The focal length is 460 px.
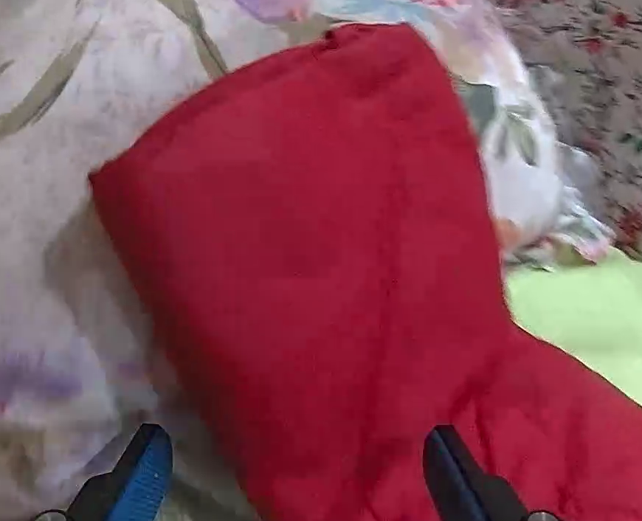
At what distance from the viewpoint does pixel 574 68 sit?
0.28m

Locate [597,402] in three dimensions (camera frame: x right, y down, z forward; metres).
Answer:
(0.132, 0.063, 0.180)

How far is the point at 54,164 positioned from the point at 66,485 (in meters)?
0.08

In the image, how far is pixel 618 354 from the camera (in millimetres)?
224

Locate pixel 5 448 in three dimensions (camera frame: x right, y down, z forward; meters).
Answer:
(-0.080, 0.045, 0.088)

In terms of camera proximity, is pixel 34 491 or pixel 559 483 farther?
pixel 559 483

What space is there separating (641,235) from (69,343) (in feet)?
1.22

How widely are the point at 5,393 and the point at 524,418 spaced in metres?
0.18

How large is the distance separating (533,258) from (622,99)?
163 millimetres

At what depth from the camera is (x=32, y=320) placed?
0.09 m

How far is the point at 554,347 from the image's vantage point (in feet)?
0.65

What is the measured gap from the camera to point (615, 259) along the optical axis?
0.861ft

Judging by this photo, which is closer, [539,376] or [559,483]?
[559,483]

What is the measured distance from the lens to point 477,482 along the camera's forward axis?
0.08 metres

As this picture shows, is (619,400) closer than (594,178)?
Yes

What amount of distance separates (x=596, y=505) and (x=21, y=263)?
220mm

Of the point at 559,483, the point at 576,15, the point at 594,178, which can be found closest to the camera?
the point at 559,483

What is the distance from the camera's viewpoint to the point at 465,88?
16.9 centimetres

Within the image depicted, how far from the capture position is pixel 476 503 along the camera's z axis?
3.04 inches

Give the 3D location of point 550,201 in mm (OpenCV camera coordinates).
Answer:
(111, -31, 200)

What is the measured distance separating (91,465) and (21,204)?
0.07 m

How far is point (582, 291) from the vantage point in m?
0.24

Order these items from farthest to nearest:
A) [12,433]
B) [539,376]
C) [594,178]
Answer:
1. [594,178]
2. [539,376]
3. [12,433]
